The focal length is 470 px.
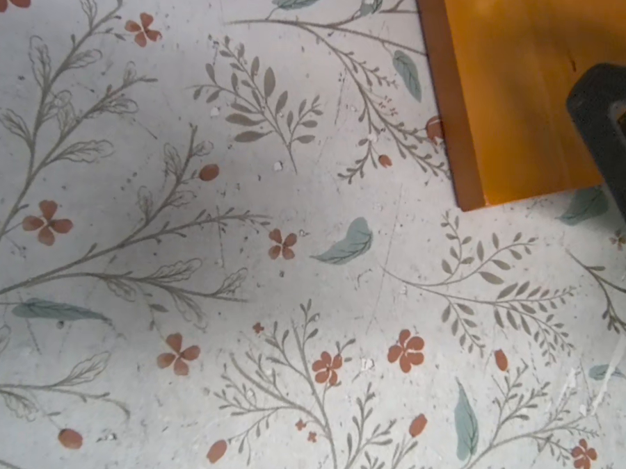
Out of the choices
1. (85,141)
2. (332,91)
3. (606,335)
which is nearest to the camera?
(85,141)

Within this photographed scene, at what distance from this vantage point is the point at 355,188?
198 millimetres

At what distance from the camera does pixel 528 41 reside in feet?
0.680

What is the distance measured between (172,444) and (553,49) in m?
0.222

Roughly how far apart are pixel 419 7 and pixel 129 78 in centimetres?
13.0

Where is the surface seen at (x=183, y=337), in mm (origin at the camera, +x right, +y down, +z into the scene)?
(-47, 35, 171)

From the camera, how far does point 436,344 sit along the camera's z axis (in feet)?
0.664

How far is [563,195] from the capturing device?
23.2 centimetres

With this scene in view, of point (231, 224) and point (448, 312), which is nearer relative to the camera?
point (231, 224)

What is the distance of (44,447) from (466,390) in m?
0.164

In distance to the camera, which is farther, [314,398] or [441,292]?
[441,292]

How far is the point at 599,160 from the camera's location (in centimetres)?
14.1

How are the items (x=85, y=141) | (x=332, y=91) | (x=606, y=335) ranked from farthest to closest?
(x=606, y=335)
(x=332, y=91)
(x=85, y=141)

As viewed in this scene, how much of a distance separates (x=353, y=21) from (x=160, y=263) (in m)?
0.126

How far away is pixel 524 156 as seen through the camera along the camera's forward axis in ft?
0.658

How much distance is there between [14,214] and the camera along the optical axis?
15.8 centimetres

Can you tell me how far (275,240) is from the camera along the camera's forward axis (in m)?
0.185

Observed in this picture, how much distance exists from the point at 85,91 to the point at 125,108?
0.014 metres

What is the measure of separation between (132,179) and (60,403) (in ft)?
0.248

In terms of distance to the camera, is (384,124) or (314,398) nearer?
(314,398)

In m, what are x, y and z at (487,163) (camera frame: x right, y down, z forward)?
(0.073, -0.028, 0.195)

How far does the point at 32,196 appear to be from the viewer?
0.527 feet

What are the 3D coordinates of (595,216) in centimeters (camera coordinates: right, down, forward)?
(14.3, -0.9, 23.7)
